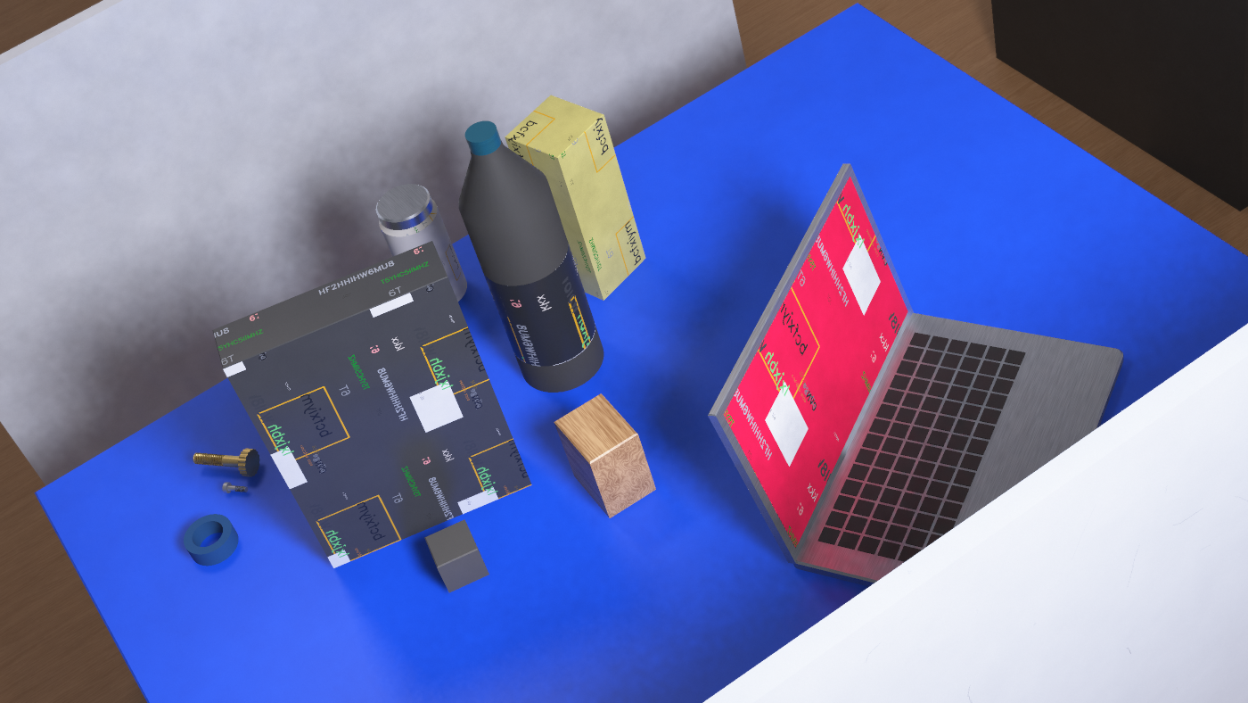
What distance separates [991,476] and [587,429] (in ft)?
1.22

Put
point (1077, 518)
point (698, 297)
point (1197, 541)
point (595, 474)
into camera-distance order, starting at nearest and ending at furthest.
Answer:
1. point (1077, 518)
2. point (1197, 541)
3. point (595, 474)
4. point (698, 297)

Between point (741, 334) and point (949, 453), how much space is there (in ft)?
0.91

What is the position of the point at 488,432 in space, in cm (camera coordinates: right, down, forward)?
(-12.7, 7.6, 170.2)

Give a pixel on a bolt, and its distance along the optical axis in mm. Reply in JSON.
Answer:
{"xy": [241, 461], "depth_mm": 1842}

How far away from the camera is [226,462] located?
1.86 meters

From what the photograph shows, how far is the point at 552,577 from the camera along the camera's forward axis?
1.69m

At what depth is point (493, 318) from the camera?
1944mm

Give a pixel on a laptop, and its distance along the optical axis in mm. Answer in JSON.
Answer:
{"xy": [889, 404], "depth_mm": 1724}

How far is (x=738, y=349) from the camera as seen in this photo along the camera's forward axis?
1.83m

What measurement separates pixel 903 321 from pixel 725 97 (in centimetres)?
45.2

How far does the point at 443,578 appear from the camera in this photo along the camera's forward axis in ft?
5.52

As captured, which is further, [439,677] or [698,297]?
[698,297]

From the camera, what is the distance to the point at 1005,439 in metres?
1.67

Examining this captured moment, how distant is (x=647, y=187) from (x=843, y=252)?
1.338 feet

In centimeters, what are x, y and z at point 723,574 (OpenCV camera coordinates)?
(9.0, 20.2, 164.5)

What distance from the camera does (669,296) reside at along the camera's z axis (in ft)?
6.26

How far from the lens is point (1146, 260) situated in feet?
5.88

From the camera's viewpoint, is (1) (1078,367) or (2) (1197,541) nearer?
(2) (1197,541)
